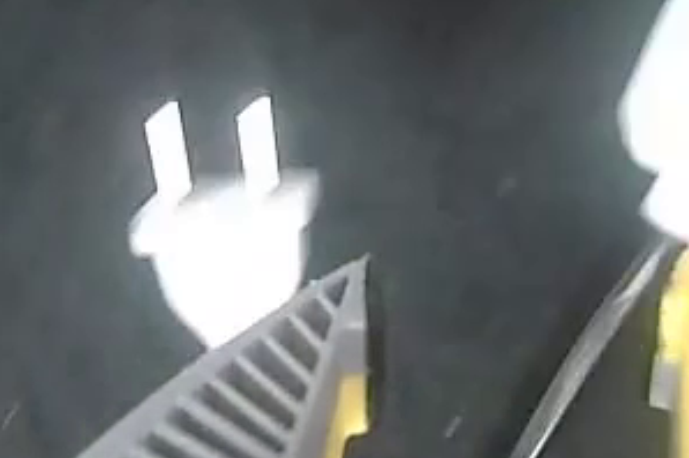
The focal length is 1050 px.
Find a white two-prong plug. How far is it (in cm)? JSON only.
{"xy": [220, 241], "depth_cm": 16.6}
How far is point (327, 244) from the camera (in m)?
0.166
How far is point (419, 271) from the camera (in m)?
0.167
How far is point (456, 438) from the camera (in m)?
0.174
